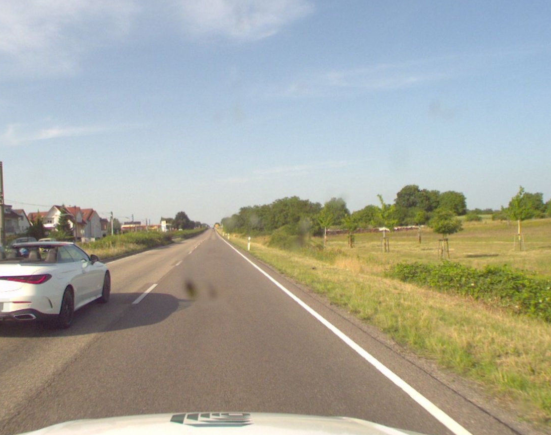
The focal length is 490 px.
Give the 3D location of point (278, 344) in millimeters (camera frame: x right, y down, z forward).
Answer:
(-9, 1692, 6593)

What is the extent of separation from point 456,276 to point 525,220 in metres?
32.4

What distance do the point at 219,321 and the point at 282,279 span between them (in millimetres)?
7507

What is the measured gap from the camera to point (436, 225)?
1382 inches

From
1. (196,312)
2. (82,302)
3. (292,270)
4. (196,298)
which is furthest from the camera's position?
(292,270)

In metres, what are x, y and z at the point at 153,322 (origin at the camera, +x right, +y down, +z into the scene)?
(-2.13, 1.78, 8.12)

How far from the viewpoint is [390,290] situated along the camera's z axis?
12963 millimetres

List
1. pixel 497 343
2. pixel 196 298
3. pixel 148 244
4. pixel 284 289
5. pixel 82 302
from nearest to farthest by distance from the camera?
pixel 497 343 → pixel 82 302 → pixel 196 298 → pixel 284 289 → pixel 148 244

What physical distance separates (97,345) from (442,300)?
8555 millimetres

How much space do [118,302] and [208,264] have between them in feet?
40.8

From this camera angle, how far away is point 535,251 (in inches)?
1691

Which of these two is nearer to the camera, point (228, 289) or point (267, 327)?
point (267, 327)

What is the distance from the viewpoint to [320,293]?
489 inches

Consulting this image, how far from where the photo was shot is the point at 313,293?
12.5 m

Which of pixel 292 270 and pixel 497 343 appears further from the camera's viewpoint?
pixel 292 270

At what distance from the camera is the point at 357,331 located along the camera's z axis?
24.8ft

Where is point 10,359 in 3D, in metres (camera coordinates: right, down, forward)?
(-3.30, 1.75, 5.59)

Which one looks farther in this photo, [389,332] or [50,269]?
[389,332]

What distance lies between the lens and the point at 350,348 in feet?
21.4

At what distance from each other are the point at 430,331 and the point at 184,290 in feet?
22.3

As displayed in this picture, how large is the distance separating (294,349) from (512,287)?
798 centimetres

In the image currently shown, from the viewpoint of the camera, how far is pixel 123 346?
6.27 metres

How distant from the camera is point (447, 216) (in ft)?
115
